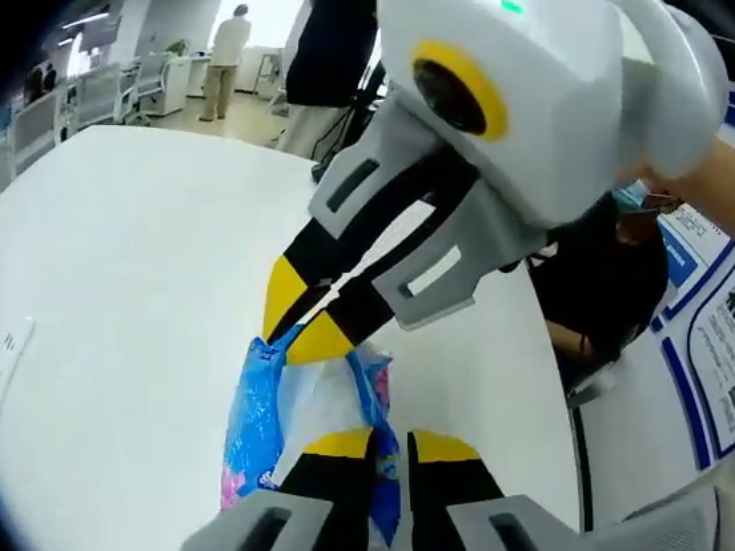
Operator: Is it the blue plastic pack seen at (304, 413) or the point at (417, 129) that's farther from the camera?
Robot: blue plastic pack seen at (304, 413)
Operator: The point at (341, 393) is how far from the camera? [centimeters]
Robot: 12.5
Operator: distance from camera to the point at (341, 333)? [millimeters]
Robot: 114
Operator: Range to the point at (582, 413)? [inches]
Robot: 43.4
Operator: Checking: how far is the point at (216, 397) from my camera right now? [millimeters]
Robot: 159
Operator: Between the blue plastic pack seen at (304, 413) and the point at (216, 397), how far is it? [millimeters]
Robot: 90
